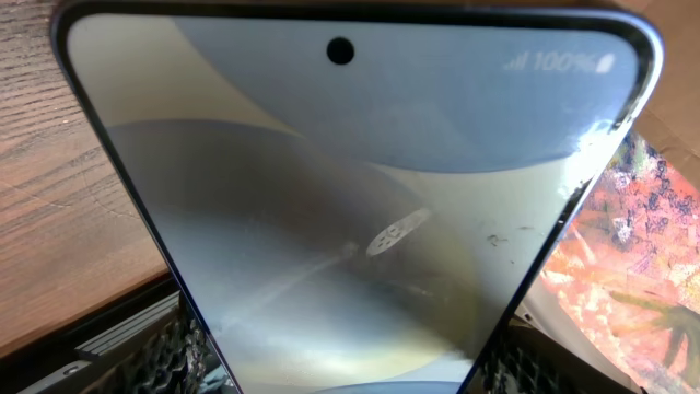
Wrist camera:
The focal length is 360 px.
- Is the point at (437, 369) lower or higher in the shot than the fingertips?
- Lower.
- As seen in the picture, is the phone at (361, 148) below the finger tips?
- No.
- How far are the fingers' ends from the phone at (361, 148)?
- Approximately 0.056 metres.
